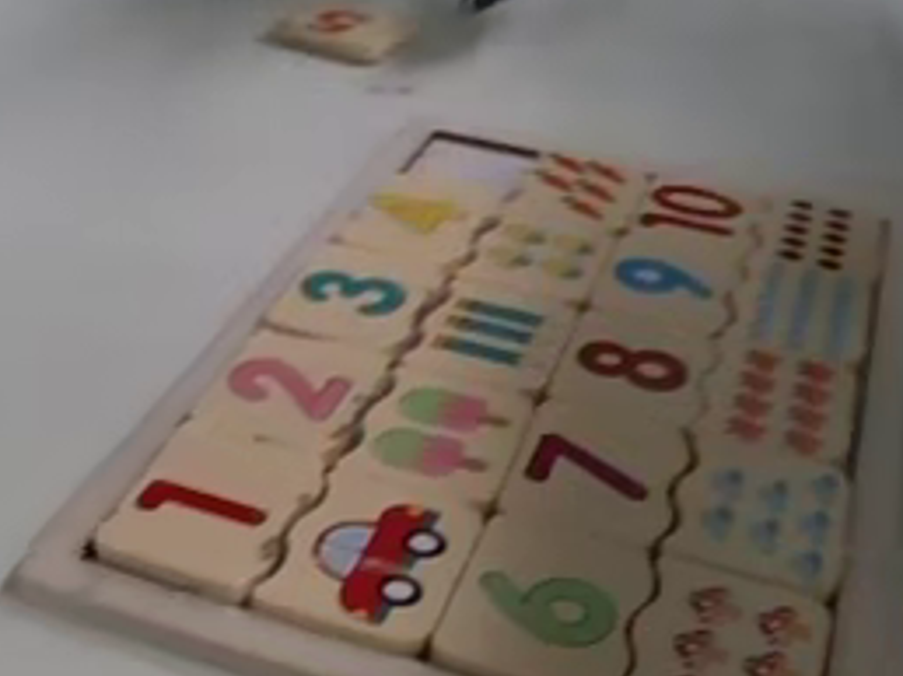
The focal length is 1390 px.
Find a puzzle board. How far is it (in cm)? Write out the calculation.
Position in the image: (530, 467)
Opposite edges: (216, 337), (898, 549)
Size in the image = sqrt((898 - 216)**2 + (549 - 337)**2) = 714 px
True size ~ 13.0 cm
Depth = focal length * true size / size in the image = 1390 * 13.0 / 714 = 25.3 cm
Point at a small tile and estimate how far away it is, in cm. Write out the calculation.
Position in the image: (376, 555)
Opposite edges: (292, 534), (452, 588)
Size in the image = sqrt((452 - 292)**2 + (588 - 534)**2) = 169 px
True size ~ 2.7 cm
Depth = focal length * true size / size in the image = 1390 * 2.7 / 169 = 22.2 cm
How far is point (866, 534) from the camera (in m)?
0.234
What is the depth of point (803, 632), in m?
0.211
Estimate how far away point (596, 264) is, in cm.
29.9
